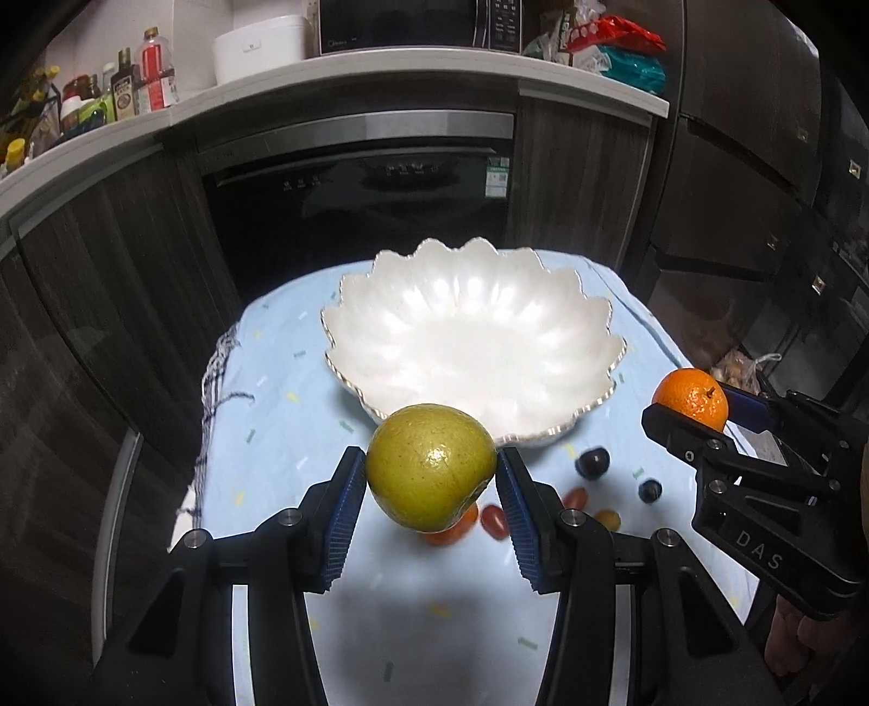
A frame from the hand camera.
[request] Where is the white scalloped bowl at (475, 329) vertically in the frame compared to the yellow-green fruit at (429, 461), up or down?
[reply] up
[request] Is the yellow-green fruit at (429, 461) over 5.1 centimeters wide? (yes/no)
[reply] No.
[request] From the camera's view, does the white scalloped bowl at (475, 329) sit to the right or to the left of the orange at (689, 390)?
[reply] left
